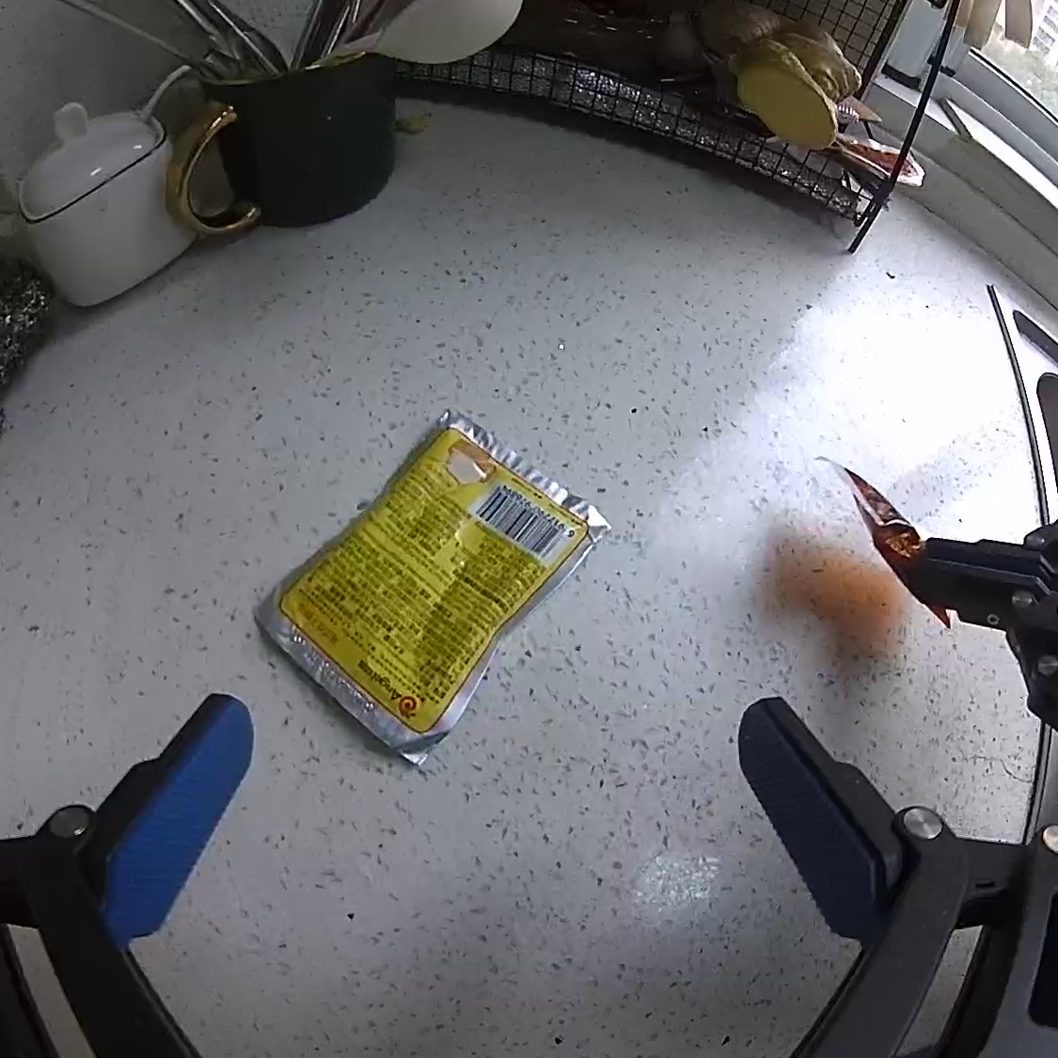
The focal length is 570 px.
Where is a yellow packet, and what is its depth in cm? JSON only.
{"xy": [396, 618], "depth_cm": 16.9}
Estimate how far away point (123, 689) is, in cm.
15.9
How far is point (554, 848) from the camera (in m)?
0.153
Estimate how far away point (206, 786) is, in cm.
8.5
